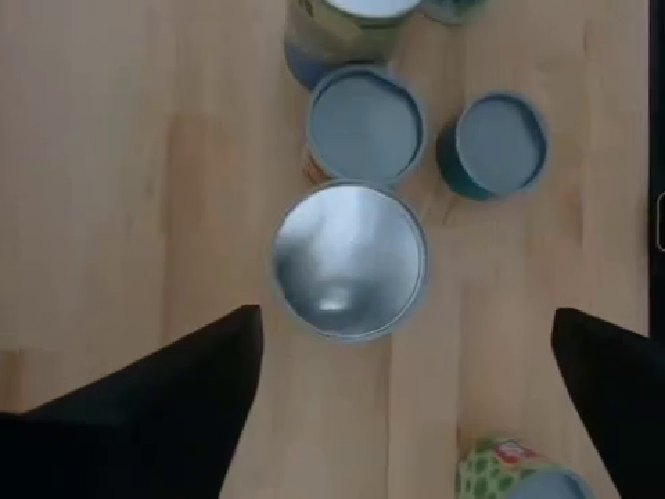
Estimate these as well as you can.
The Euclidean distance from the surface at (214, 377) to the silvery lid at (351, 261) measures 0.115 meters.
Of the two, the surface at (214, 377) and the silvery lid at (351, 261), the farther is the silvery lid at (351, 261).
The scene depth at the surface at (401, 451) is 0.284 meters.
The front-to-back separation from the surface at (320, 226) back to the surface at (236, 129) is 0.093 meters.
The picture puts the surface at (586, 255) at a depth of 0.308 meters.
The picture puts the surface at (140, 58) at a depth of 0.278 meters.
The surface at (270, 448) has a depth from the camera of 0.275 meters.
